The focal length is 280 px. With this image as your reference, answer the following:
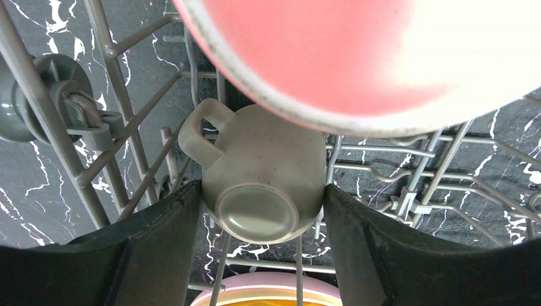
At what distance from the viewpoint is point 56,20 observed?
148 mm

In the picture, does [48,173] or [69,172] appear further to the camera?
[48,173]

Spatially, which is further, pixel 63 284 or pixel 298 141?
pixel 298 141

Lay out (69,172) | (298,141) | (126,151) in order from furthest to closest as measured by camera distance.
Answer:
(126,151), (298,141), (69,172)

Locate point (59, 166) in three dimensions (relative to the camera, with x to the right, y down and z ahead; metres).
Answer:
(-0.164, 0.011, 0.214)

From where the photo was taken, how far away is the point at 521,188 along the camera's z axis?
193mm

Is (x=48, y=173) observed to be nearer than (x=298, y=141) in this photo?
No

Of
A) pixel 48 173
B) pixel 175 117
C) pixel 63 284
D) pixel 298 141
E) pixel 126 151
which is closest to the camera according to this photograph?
pixel 63 284

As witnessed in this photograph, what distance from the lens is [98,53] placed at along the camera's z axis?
0.157 meters

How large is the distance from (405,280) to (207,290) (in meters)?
0.250

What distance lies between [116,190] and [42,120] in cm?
4.1

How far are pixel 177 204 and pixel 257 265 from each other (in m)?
0.177

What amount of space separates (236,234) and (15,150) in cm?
19.6

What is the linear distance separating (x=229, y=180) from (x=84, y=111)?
0.058 m

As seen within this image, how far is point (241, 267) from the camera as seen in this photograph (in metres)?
0.275

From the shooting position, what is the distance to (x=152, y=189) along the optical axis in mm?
141

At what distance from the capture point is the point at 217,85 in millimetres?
159

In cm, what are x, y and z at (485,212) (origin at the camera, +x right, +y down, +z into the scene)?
(16.1, 4.5, 20.9)

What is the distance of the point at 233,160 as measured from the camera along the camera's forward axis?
0.399 ft

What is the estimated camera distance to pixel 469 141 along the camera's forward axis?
0.171 metres

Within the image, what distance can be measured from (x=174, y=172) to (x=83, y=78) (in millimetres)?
93

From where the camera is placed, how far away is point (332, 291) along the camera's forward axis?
250 mm

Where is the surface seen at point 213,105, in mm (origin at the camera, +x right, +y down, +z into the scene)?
(-27, -23, 135)
